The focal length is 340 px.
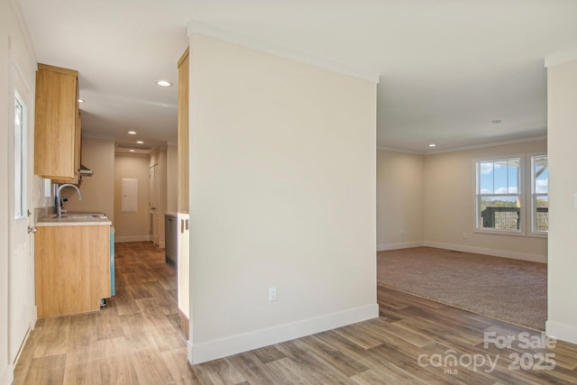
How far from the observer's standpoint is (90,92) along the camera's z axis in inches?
154

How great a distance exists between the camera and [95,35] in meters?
2.54

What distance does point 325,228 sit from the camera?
300 centimetres

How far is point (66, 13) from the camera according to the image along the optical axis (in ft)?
7.39

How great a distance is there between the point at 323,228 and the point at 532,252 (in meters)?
5.61

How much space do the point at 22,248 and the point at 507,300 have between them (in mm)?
4786

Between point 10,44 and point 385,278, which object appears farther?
point 385,278

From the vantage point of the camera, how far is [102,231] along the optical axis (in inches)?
137

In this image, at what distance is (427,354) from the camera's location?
8.27 feet

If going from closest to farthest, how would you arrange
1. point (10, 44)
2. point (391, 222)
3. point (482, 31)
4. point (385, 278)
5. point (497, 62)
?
point (10, 44), point (482, 31), point (497, 62), point (385, 278), point (391, 222)

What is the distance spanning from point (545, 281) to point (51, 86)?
6.42 metres

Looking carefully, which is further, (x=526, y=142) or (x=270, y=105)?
(x=526, y=142)

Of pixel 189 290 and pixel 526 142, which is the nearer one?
pixel 189 290

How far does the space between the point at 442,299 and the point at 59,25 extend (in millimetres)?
4423

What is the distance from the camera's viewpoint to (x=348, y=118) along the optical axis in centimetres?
315

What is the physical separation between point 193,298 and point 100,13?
200 cm

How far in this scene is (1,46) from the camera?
188 centimetres

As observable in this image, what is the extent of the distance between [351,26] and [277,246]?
1.73 m

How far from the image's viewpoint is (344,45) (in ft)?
8.88

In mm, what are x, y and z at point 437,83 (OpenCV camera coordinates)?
(1548, -1132, 3525)

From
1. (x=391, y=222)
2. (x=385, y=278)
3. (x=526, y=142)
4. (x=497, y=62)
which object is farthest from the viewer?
(x=391, y=222)

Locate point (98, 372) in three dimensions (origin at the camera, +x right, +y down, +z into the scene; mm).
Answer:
(-1253, 1190, 2242)

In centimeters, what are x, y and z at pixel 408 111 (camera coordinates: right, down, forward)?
(165, -111, 464)
